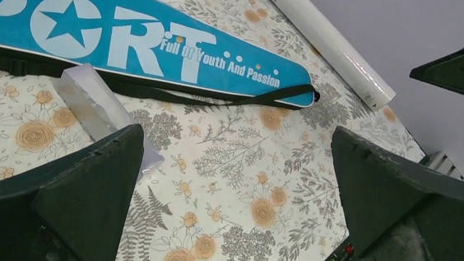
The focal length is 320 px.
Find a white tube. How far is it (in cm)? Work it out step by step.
Location: (306, 17)
Opposite edges: (319, 51), (339, 32)
Span in pixels = √((339 − 319)² + (51 − 32)²) = 28 px
Actual span ≈ 6.2 cm
Depth = focal length × actual span ÷ span in pixels = 320 × 6.2 ÷ 28 = 70.9 cm
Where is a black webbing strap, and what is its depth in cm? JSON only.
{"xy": [16, 62], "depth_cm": 41.1}
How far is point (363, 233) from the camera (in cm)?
10.9
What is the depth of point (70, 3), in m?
0.467
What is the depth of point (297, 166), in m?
0.559
